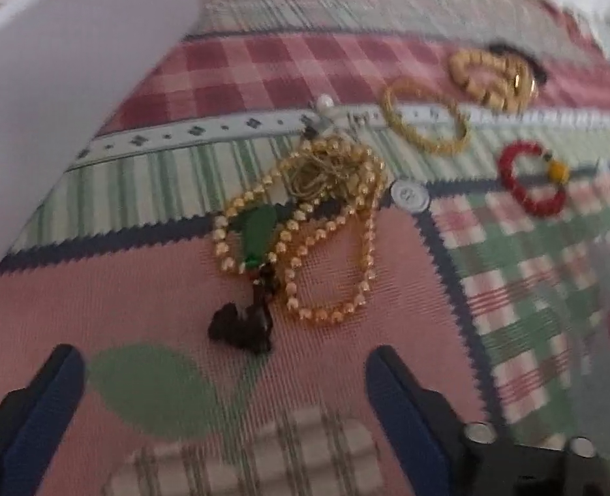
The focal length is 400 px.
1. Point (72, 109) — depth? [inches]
6.7 inches
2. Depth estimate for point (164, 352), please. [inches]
6.0 inches
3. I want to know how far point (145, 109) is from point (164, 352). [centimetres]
14.6 centimetres
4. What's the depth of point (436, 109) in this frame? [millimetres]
272 millimetres
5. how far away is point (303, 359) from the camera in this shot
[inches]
6.5 inches
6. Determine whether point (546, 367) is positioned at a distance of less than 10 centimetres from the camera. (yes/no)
No
